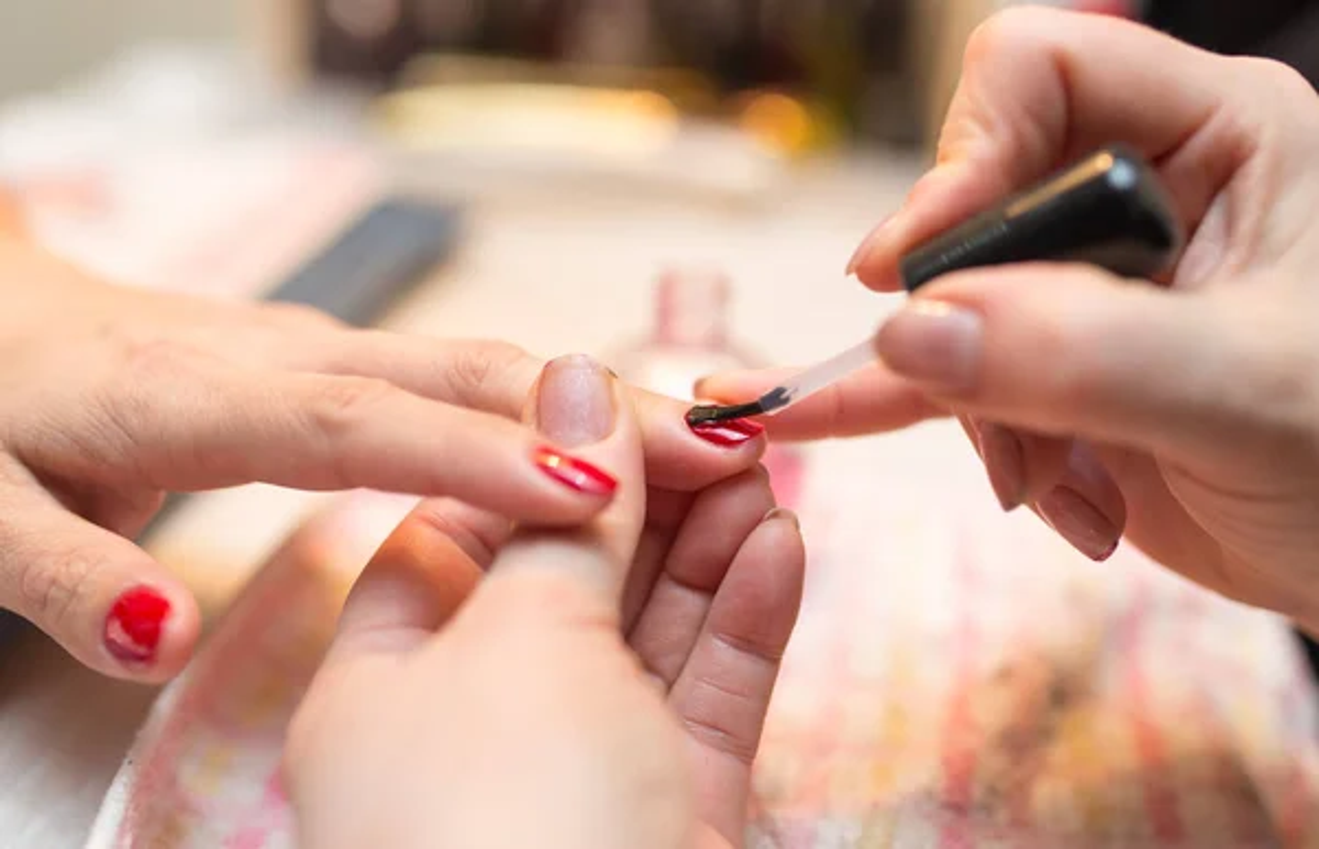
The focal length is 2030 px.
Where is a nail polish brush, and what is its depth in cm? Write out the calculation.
Position in the image: (1007, 234)
Endpoints: (686, 419), (1157, 181)
Span in the image = sqrt((1157 - 686)**2 + (419 - 181)**2) = 528 px
True span ~ 7.0 cm
Distance from the camera = focal length * true span / span in the image = 2030 * 7.0 / 528 = 26.9 cm
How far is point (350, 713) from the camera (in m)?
0.278
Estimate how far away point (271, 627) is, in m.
0.344
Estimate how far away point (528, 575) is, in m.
0.288
